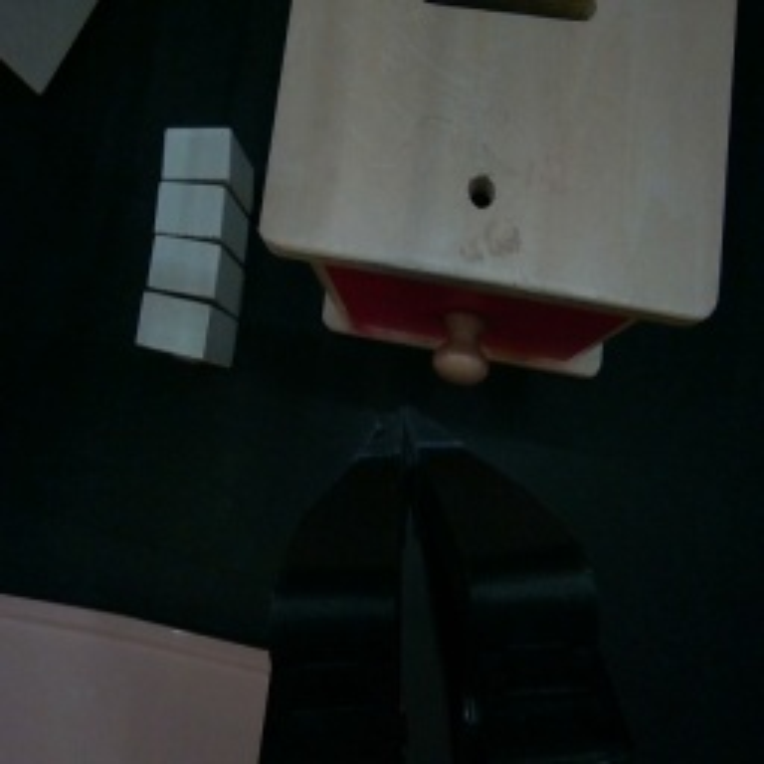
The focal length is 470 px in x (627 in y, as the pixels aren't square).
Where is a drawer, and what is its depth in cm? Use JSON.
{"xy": [493, 135], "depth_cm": 15.6}
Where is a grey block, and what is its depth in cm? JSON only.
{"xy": [198, 249], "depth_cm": 24.4}
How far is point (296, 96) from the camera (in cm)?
16.4
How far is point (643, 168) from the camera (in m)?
0.15
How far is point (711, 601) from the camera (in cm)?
23.6
